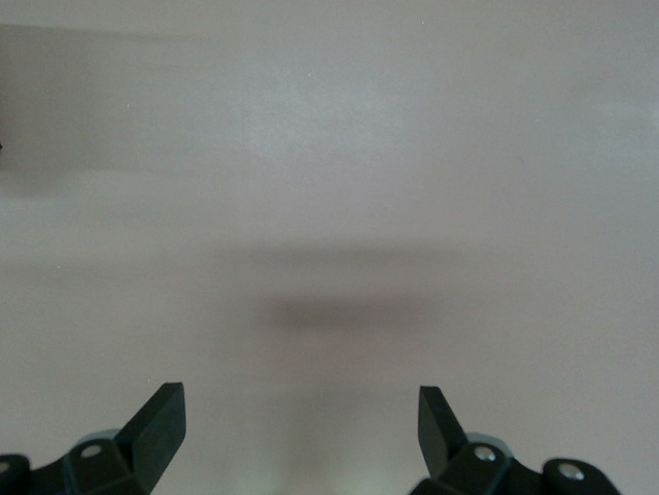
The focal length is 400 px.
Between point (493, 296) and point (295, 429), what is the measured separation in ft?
1.192

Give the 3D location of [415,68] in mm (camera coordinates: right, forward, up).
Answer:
(110, 524, 238)

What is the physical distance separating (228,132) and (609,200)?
54.2 cm

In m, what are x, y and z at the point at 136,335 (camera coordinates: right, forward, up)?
(-0.287, 0.581, -0.127)

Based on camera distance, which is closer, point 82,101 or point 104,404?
point 82,101

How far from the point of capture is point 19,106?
20.47 inches

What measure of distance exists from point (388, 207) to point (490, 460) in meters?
0.471

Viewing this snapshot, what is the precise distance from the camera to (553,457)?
63.6 centimetres

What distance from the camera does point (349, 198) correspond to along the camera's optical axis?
0.553 m

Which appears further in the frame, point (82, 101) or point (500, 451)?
point (82, 101)

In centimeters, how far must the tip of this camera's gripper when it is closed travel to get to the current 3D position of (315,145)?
42.5

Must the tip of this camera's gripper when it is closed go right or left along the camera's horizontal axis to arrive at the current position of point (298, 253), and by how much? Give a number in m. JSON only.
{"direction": "left", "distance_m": 0.037}

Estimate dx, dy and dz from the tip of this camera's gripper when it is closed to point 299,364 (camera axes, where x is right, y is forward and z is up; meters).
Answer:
(-0.039, 0.432, -0.113)

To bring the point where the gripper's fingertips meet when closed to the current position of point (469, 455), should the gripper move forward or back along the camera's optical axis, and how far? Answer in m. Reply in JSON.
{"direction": "back", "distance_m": 0.059}

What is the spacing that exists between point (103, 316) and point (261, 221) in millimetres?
271

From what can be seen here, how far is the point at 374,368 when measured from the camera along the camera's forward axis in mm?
600

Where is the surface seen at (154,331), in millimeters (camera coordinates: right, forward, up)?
(-260, 581, -121)

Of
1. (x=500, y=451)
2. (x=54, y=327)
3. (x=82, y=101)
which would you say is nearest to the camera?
(x=500, y=451)

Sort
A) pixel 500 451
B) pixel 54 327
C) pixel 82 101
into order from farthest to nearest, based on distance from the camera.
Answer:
pixel 54 327, pixel 82 101, pixel 500 451

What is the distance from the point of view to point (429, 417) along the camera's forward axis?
0.131 m

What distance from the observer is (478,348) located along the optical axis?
23.54 inches

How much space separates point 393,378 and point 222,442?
28.4 centimetres

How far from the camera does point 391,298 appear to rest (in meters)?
0.581

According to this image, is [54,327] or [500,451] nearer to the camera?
[500,451]

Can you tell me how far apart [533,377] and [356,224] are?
1.197 ft

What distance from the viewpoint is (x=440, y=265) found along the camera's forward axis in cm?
57.3

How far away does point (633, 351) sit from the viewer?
60.6 centimetres
